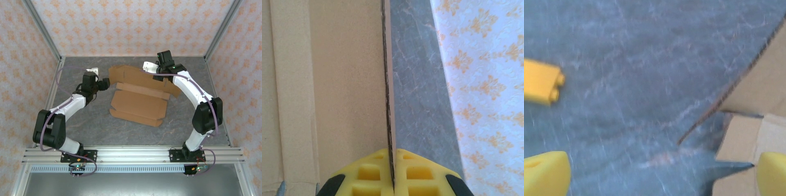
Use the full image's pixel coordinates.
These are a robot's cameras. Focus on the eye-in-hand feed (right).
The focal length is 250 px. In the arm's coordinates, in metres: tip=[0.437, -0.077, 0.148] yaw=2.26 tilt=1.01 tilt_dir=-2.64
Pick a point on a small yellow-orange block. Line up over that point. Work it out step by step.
Small yellow-orange block: pixel (533, 81)
Spot straight below the gripper: (621, 193)
Offset right in the picture ~ -0.084 m
Offset up in the picture ~ 0.085 m
Picture right, in the arm's axes = (cos(yaw), sin(yaw)) = (cos(2.26), sin(2.26)) = (-0.636, 0.772)
Picture up, in the arm's axes = (-sin(yaw), cos(yaw)) = (-0.772, -0.636)
Move = offset right * picture right + offset up * picture up = -0.084 * (-0.636, 0.772) + 0.085 * (-0.772, -0.636) = (-0.012, -0.119) m
Target = tip + move = (0.437, -0.077) + (-0.012, -0.119) = (0.425, -0.196) m
Length of the move = sqrt((-0.012)**2 + (-0.119)**2) = 0.120 m
Lined up before moving (within 0.02 m)? 0.120 >= 0.02, so no
